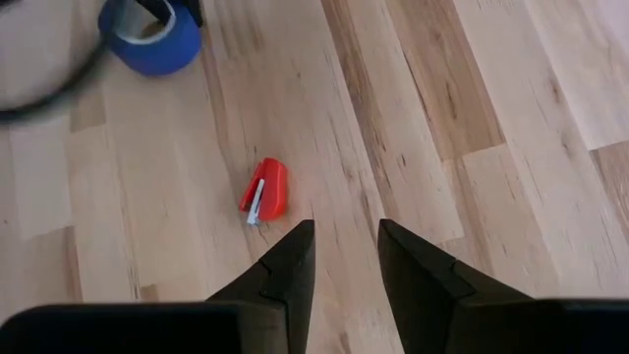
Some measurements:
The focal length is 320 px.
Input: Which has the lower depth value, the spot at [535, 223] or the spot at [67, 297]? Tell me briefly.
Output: The spot at [535, 223] is closest.
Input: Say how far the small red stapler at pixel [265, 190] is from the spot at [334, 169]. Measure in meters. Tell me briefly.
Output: My estimate is 0.048 m.
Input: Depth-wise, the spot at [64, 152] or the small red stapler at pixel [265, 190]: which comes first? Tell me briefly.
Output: The small red stapler at pixel [265, 190], it seems.
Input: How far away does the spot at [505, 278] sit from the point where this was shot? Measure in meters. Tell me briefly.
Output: Its depth is about 0.193 m.
